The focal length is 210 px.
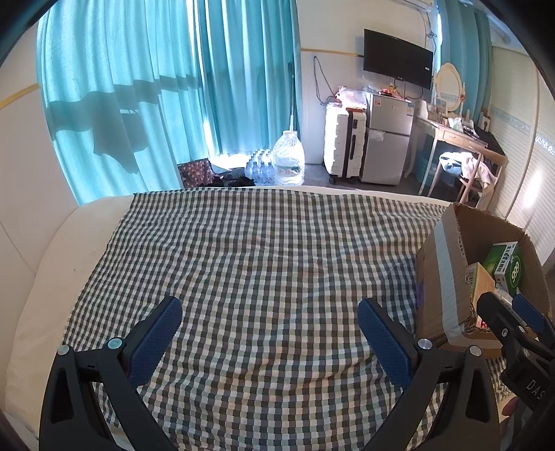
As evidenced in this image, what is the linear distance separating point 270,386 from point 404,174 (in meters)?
2.282

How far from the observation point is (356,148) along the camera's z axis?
1504mm

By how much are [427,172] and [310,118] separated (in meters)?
1.191

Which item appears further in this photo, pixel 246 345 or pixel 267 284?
pixel 267 284

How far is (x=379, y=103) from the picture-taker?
1223 mm

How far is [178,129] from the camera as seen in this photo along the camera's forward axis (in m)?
1.456

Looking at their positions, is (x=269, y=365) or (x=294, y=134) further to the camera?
(x=294, y=134)

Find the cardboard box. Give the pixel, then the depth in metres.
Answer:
(441, 295), 0.222 metres

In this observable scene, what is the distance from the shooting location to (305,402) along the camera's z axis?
0.227 meters

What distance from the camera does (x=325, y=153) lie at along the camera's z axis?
72.99 inches

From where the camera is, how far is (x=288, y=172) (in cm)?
159.0

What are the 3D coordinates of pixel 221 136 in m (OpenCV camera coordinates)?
(-0.495, -1.047, 1.994)

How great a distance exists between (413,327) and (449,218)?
0.189m

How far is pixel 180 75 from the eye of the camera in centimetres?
125.9

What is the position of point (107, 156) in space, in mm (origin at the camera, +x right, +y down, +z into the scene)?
(-776, -390, 751)

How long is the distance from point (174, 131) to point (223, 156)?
29.73 inches

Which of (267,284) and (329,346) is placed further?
(267,284)

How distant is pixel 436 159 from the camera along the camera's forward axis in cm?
135.4

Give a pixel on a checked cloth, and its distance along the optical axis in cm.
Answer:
(263,263), 39.8 cm
